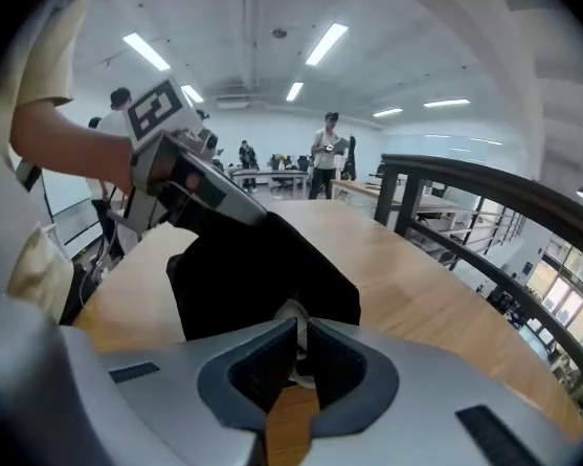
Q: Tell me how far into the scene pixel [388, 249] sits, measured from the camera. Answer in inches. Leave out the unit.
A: 14.0
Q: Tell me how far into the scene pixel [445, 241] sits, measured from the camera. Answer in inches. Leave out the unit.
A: 13.8
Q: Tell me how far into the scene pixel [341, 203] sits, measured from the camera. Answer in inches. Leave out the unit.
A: 29.3
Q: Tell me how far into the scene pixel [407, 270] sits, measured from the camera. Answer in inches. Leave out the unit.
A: 11.0
